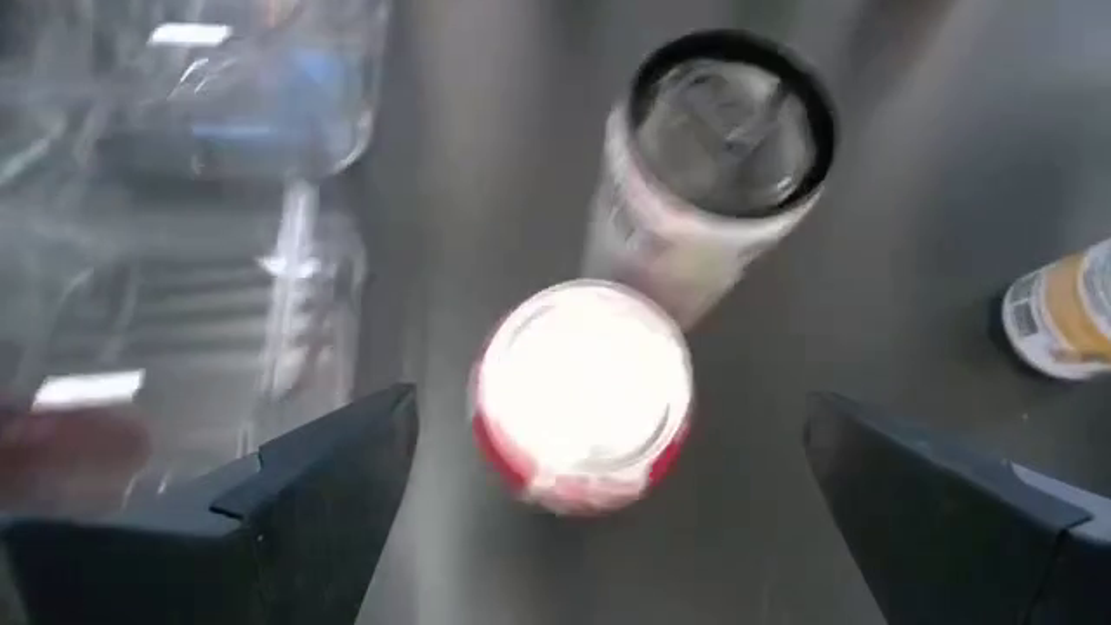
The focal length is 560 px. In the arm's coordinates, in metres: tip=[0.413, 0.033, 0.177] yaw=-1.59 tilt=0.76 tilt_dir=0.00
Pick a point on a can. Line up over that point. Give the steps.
Can: pixel (719, 124)
Where the gripper would land: (604, 453)
Offset right in the image ≈ 0.031 m
Offset up in the image ≈ 0.075 m
Image right, in the arm's axes = (cos(yaw), sin(yaw)) = (cos(-1.59), sin(-1.59)) = (-0.019, -1.000)
Image up, in the arm's axes = (-sin(yaw), cos(yaw)) = (1.000, -0.019)
Move = offset right × image right + offset up × image up = 0.031 × (-0.019, -1.000) + 0.075 × (1.000, -0.019) = (0.074, -0.032) m
Target = tip + move = (0.413, 0.033) + (0.074, -0.032) = (0.487, 0.001) m
Length of the move = √(0.074² + (-0.032)²) = 0.081 m
Already lined up (within 0.02 m)? 0.081 ≥ 0.02, so no
